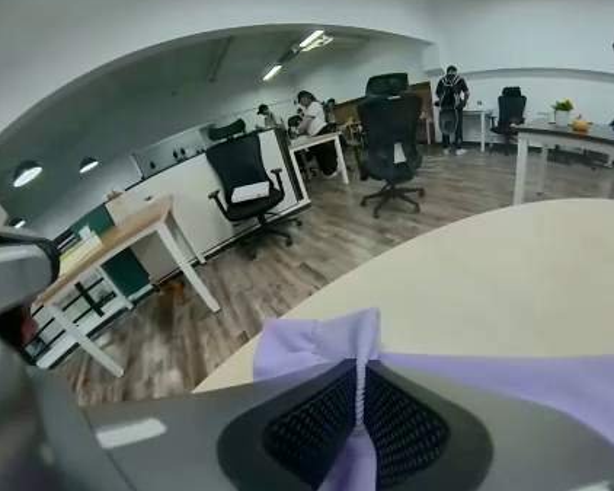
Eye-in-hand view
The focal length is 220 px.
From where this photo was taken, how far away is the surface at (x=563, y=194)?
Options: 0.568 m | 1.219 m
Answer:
1.219 m
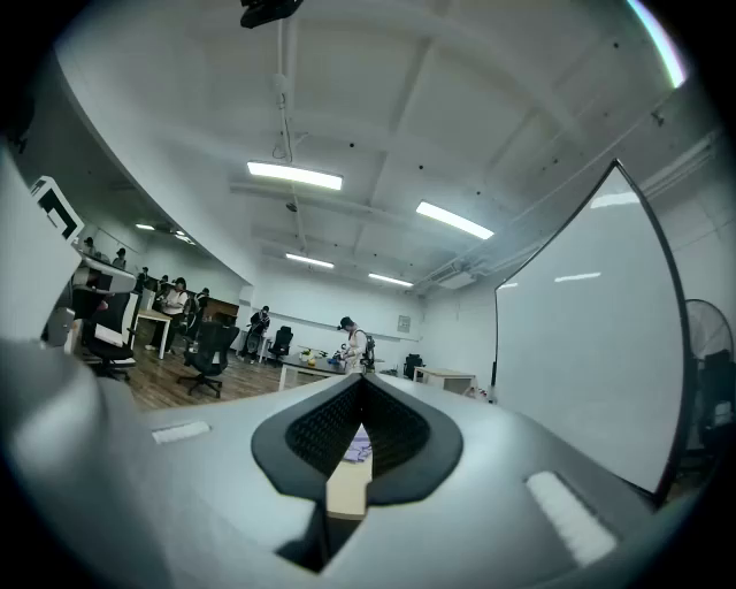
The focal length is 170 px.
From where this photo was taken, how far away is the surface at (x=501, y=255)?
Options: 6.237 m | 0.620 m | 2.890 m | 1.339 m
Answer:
2.890 m
